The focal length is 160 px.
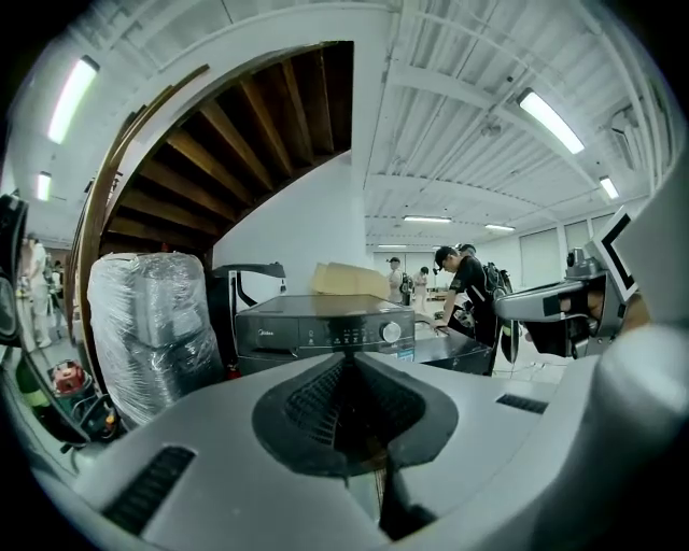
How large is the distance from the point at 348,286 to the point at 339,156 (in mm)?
1585

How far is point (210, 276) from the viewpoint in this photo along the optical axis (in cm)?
110.9

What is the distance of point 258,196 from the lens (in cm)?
157.9

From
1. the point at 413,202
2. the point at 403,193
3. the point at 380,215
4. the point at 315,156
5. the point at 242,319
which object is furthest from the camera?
the point at 380,215

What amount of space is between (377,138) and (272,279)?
75.97 inches

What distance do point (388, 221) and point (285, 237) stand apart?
3.229 meters

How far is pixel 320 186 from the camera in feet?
5.449

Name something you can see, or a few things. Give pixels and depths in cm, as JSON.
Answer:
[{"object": "washing machine", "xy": [324, 327], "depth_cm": 45.5}]

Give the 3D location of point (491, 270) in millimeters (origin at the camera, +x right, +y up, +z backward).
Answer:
(1141, 32, -1018)

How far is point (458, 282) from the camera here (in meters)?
1.134

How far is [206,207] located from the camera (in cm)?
111.5

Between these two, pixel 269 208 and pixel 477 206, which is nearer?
pixel 269 208

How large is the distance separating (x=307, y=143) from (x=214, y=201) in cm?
103.2

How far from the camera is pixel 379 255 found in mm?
5614

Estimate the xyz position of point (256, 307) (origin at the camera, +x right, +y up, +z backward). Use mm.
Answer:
(-332, -122, -560)

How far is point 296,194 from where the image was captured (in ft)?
5.371

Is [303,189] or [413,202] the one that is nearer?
[303,189]

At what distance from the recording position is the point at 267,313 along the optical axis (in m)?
0.462
